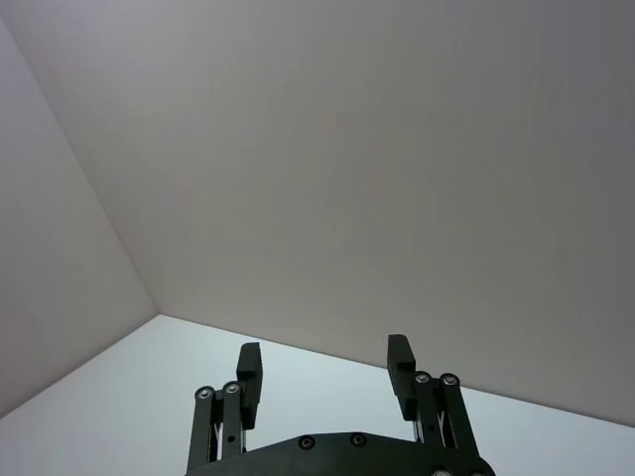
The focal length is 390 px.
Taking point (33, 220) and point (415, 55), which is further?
point (33, 220)

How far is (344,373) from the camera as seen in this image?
52.2 centimetres

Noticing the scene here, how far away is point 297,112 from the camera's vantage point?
1.294ft

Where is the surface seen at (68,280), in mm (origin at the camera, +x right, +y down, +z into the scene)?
(-450, 76, 708)

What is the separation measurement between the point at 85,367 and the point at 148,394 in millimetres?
215

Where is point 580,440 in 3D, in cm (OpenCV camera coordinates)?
(23.0, 17.6, 33.6)

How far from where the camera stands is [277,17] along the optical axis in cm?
35.3

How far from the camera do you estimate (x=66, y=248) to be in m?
0.702

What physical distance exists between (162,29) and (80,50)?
21.5 centimetres

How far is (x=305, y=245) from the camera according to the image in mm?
490

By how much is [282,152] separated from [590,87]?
285mm

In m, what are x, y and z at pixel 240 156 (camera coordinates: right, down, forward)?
(-0.091, -0.100, 0.476)

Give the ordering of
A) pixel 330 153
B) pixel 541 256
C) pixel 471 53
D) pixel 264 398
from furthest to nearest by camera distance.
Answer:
pixel 264 398, pixel 330 153, pixel 541 256, pixel 471 53

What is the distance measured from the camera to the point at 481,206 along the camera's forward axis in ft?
1.049

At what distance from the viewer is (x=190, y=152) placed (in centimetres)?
52.9

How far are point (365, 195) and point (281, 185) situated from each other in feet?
0.380

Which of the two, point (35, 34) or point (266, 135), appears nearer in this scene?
point (266, 135)

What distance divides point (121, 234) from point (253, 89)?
557 millimetres

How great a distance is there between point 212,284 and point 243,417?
22.53 inches

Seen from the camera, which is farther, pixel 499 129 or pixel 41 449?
pixel 41 449

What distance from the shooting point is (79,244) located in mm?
717

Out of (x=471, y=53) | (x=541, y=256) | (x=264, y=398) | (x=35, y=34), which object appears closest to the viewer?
(x=471, y=53)

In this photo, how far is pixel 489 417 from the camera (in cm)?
38.7
